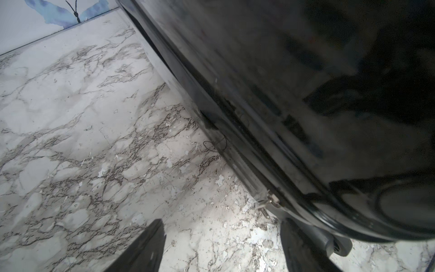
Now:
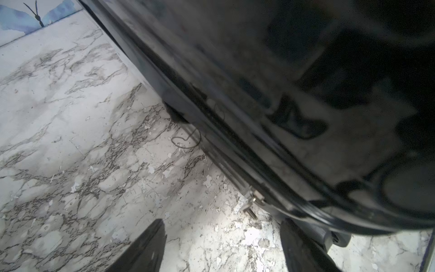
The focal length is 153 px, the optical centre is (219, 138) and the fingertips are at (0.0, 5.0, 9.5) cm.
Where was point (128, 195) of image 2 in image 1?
[147, 185]
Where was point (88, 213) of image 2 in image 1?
[112, 197]
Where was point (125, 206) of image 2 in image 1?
[145, 195]
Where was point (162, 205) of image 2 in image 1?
[177, 197]
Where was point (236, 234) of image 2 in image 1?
[242, 232]
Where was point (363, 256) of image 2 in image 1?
[362, 268]
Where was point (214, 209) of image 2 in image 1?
[224, 207]
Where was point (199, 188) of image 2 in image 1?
[211, 185]
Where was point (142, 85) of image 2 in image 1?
[166, 85]
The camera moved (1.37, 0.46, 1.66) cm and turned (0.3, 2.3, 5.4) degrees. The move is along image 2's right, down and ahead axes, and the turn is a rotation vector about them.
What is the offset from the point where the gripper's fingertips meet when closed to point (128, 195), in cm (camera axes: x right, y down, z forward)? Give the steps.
In image 1: (147, 185)
Lens distortion: small
Corrected for the turn = (147, 185) rotated by (-0.3, -2.3, -5.4) degrees = (144, 194)
Shift in x = 144 - 128 = 16 px
Pixels from centre = 144 - 219 = -75 px
Depth = (focal length * move right - pixels from centre * move ahead) / shift = (153 * 1.37 - (-75) * 1.66) / 16 = (209.61 - (-124.5)) / 16 = 334.11 / 16 = 20.9 cm
Right of the camera ~ -12.5 cm
Down from the camera ~ 7.3 cm
From the fingertips = (right, down, depth) - fingertips = (-12.5, 7.3, 20.9) - (0.0, 5.0, 9.5) = (-12.5, 2.3, 11.4) cm
Is that point where the fingertips would close? no
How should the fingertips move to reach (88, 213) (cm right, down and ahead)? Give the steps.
In image 1: (112, 197)
Lens distortion: small
Corrected for the turn = (112, 197) rotated by (-0.3, -2.3, -5.4) degrees = (109, 210)
Shift in x = 109 - 88 = 21 px
Pixels from centre = 109 - 219 = -110 px
Depth = (focal length * move right - pixels from centre * move ahead) / shift = (153 * 1.37 - (-110) * 1.66) / 21 = (209.61 - (-182.6)) / 21 = 392.21 / 21 = 18.7 cm
Right of the camera ~ -16.0 cm
Down from the camera ~ 8.6 cm
From the fingertips = (right, down, depth) - fingertips = (-16.0, 8.6, 18.7) - (0.0, 5.0, 9.5) = (-16.0, 3.6, 9.2) cm
Is that point where the fingertips would close? no
